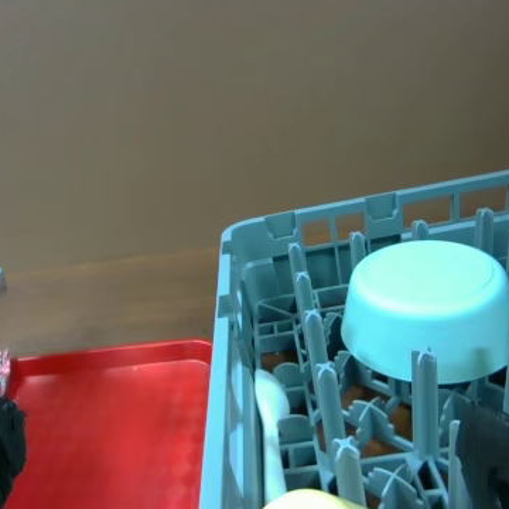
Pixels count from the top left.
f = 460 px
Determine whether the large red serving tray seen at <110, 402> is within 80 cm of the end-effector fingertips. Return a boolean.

true

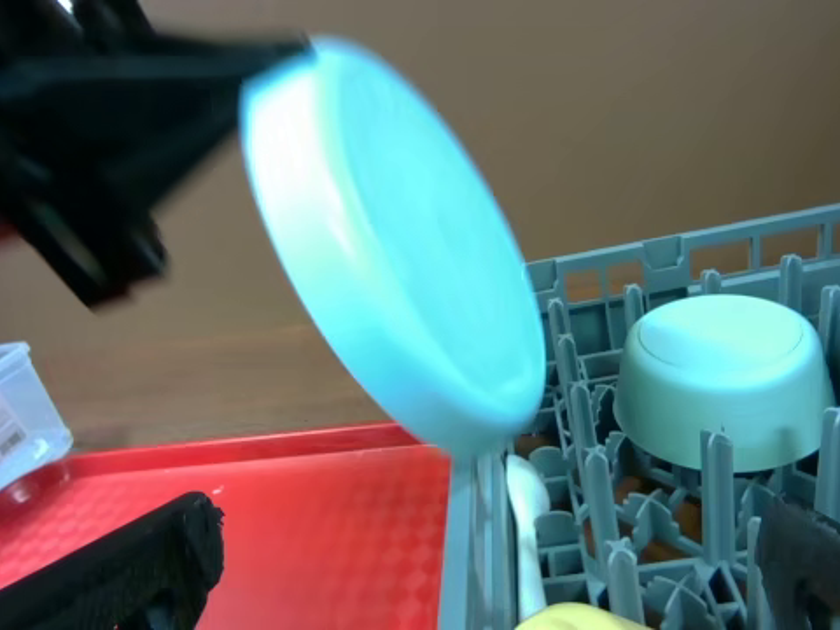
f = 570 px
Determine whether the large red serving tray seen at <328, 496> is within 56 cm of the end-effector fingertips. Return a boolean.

true

